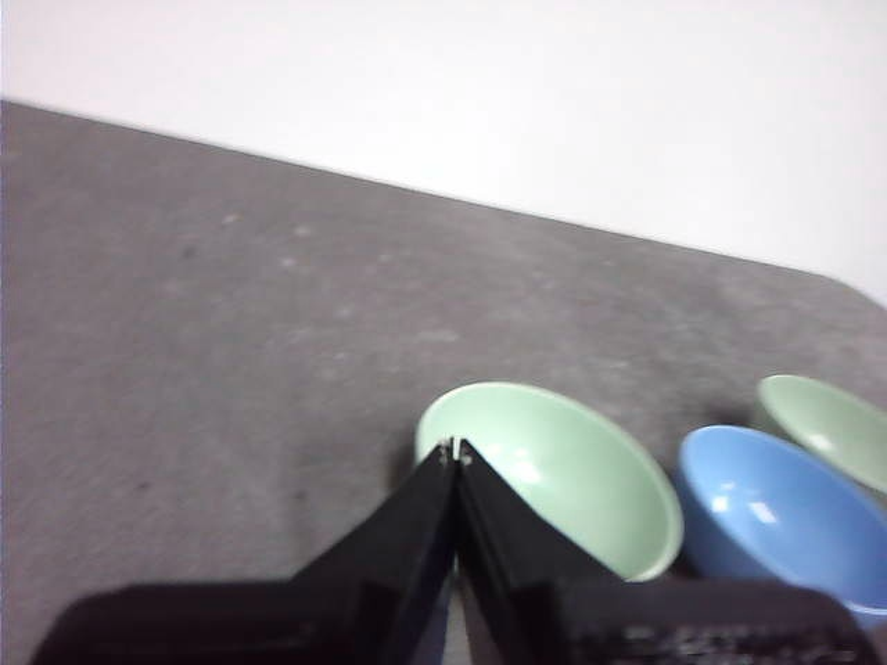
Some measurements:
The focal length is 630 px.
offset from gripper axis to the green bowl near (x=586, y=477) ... 78 mm to the right and 136 mm down
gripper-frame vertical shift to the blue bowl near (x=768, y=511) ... 186 mm down
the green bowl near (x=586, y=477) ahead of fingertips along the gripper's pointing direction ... 201 mm
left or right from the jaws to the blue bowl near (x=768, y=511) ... right
